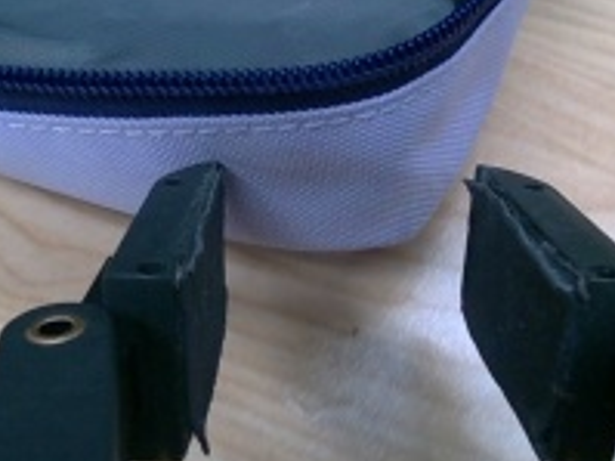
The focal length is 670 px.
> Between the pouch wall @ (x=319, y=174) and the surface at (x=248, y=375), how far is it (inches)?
About 1.6 in.
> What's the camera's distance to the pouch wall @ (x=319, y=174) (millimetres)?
About 116 mm.
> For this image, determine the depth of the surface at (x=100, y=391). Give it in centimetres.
About 6.1 cm.
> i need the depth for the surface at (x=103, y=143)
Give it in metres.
About 0.103 m.
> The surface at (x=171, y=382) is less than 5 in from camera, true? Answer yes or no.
Yes.
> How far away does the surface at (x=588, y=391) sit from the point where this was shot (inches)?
About 2.9 in.
